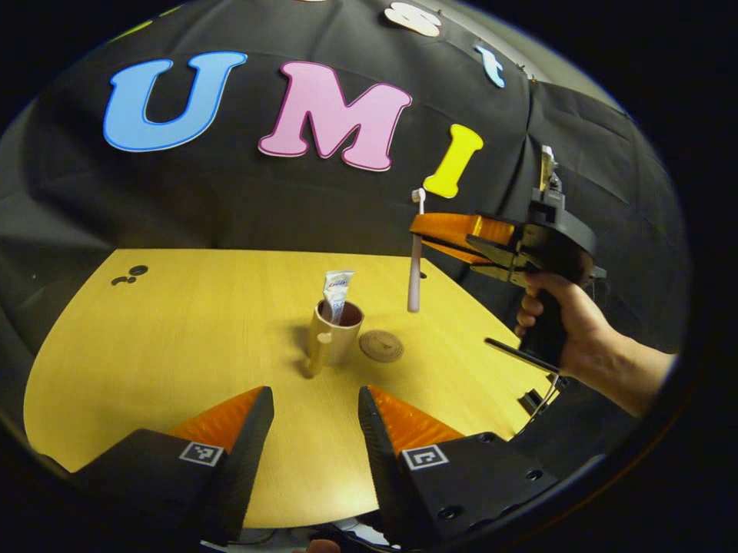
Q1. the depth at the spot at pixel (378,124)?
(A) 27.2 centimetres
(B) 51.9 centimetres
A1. (B) 51.9 centimetres

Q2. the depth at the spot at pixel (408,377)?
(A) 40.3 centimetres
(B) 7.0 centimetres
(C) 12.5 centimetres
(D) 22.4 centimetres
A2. (A) 40.3 centimetres

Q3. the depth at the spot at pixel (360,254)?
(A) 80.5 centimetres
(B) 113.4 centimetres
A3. (A) 80.5 centimetres

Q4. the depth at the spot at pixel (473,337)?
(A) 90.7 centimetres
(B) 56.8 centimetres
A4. (B) 56.8 centimetres

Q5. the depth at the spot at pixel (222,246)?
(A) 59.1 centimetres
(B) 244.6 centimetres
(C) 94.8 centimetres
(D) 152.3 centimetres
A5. (A) 59.1 centimetres

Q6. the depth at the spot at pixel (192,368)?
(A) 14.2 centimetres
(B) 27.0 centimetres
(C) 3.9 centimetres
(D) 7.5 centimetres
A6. (B) 27.0 centimetres

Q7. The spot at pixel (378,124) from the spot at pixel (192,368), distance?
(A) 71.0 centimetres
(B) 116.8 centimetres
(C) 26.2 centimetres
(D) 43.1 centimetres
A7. (A) 71.0 centimetres

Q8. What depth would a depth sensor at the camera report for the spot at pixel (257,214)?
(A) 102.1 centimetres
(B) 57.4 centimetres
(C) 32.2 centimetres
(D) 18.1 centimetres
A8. (B) 57.4 centimetres

